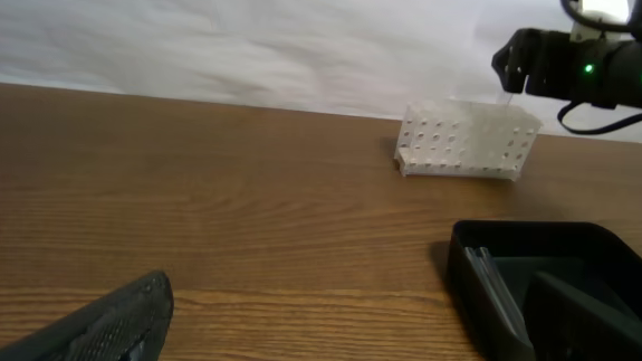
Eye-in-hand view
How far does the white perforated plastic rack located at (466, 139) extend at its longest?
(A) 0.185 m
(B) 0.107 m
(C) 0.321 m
A
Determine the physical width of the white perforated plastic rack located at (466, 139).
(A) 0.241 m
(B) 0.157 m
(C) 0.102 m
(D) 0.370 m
C
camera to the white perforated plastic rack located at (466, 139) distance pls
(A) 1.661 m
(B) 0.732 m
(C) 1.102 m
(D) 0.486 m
D
